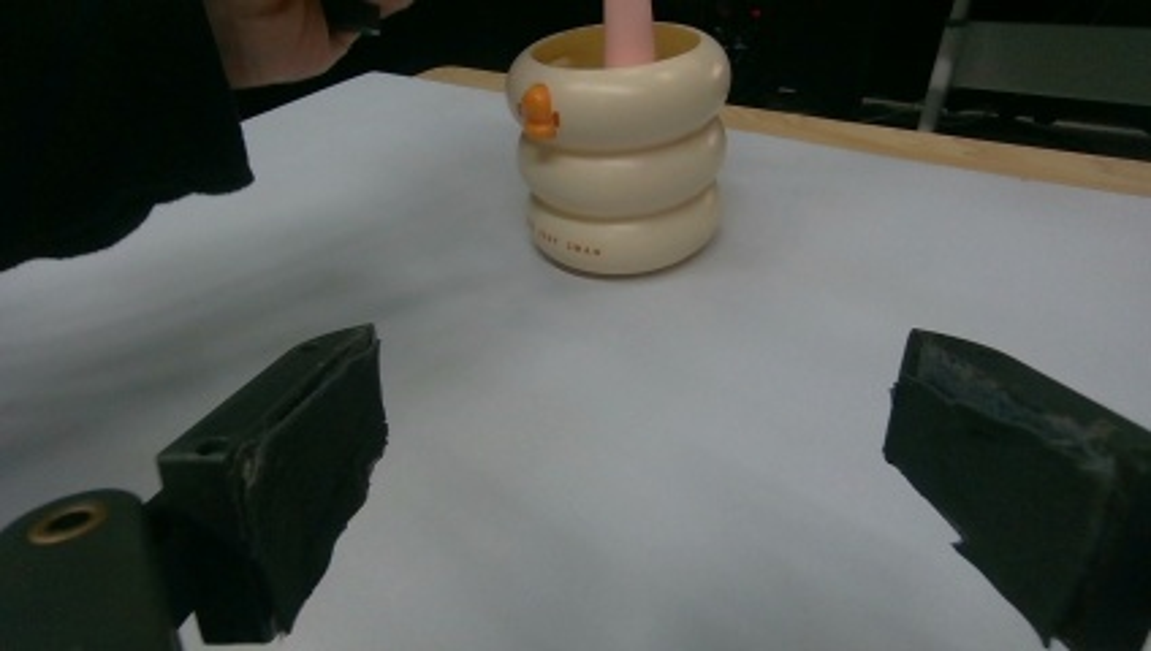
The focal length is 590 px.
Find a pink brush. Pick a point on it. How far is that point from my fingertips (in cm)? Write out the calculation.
Where the fingertips would meet: at (621, 358), depth ~ 11.2 cm
Pink brush: at (628, 47), depth ~ 25.8 cm
Ahead = object depth - fingertip depth = 25.8 - 11.2 = 14.6 cm
Right of the fingertips ~ 1.5 cm
Down from the fingertips ~ -12.8 cm
Total distance = sqrt(ahead**2 + right**2 + down**2) = sqrt(14.6**2 + 1.5**2 + (-12.8)**2) = 19.5 cm
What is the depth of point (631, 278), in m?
0.295
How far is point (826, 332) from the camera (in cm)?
24.9
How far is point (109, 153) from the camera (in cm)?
17.8
